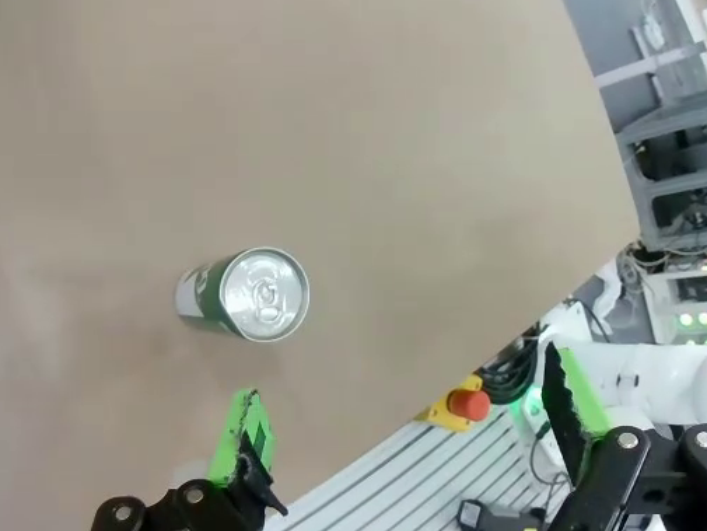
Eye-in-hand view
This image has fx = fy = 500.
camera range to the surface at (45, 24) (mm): 326
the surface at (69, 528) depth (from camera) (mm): 309
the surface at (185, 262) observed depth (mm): 380
